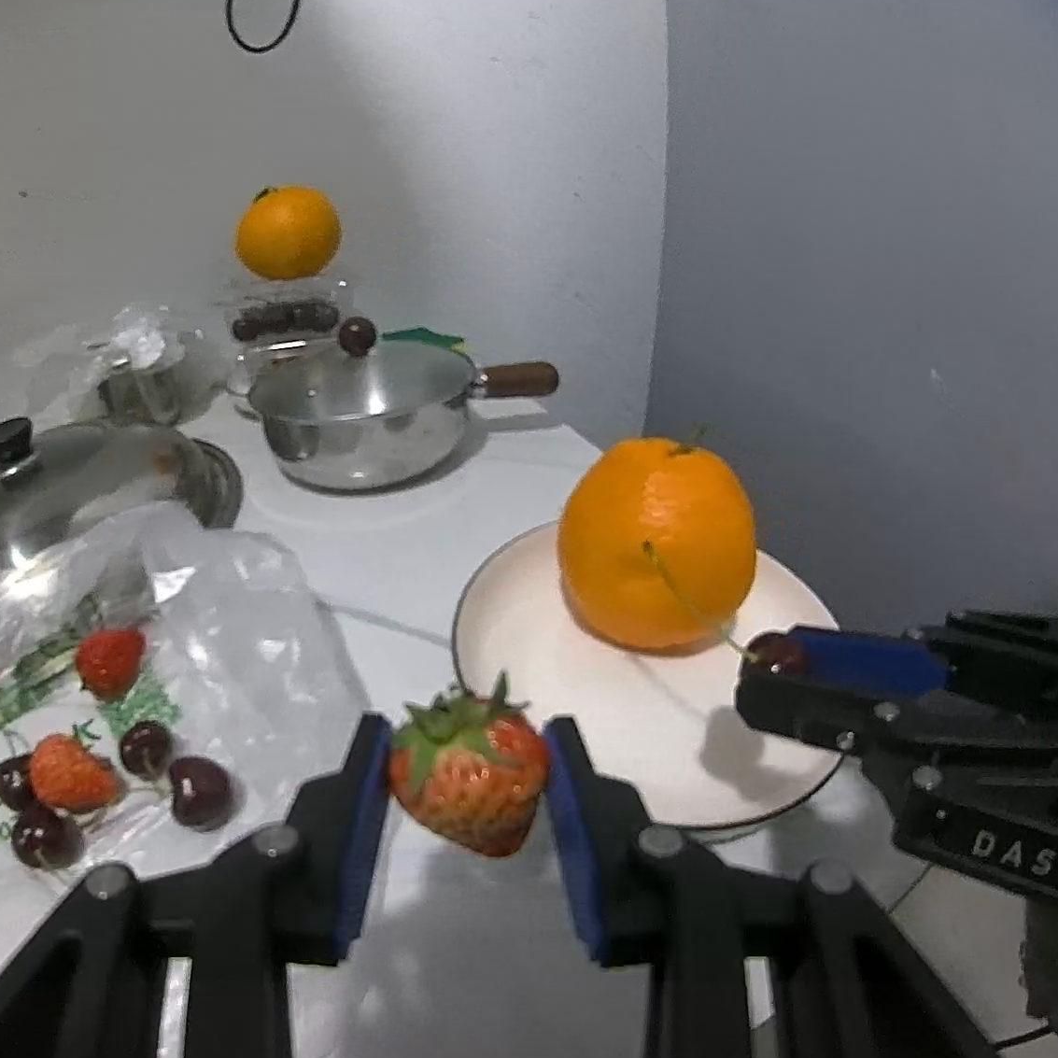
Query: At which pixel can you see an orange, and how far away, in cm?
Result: x=655, y=544, 21.5 centimeters
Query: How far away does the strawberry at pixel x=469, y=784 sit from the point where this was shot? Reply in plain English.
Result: It's roughly 10.0 centimeters from the lens.
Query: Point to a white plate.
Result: x=514, y=614
